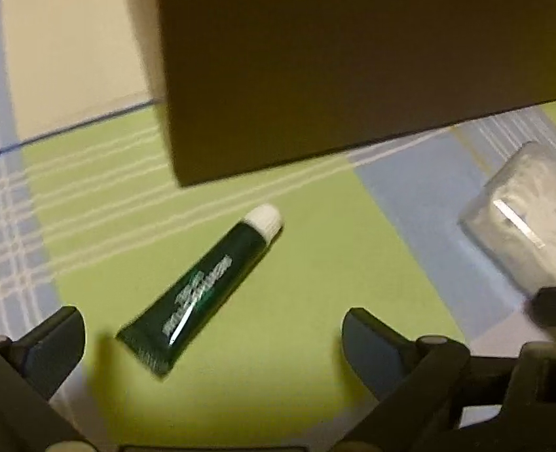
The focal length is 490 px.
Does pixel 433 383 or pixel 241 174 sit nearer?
pixel 433 383

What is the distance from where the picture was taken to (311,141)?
220mm

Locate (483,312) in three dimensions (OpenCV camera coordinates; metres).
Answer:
(0.094, 0.040, 0.207)

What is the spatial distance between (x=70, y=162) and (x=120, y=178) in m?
0.028

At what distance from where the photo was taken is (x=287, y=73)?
0.172 metres

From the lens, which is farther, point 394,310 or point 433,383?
point 394,310

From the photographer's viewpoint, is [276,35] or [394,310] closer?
[276,35]

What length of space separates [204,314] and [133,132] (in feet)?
0.332

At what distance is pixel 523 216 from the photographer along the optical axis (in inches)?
7.62

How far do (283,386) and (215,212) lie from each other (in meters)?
0.081

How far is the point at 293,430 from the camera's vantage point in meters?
0.174

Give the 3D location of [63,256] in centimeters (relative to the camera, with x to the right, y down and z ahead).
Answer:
(-9.2, 1.4, 19.6)

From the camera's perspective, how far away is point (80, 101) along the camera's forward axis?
23.4 cm

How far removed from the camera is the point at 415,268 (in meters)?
0.213

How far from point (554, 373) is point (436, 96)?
0.165 meters

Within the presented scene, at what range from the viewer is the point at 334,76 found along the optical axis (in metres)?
0.183

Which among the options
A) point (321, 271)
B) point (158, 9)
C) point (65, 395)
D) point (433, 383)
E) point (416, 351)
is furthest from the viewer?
point (321, 271)

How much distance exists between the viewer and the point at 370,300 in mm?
204

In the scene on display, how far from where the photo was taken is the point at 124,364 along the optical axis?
0.178 metres

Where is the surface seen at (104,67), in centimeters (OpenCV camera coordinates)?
(-9.4, -8.7, 24.7)

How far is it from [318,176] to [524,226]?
9.9cm

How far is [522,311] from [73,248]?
20.7cm

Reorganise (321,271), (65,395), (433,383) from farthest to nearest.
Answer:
(321,271)
(65,395)
(433,383)
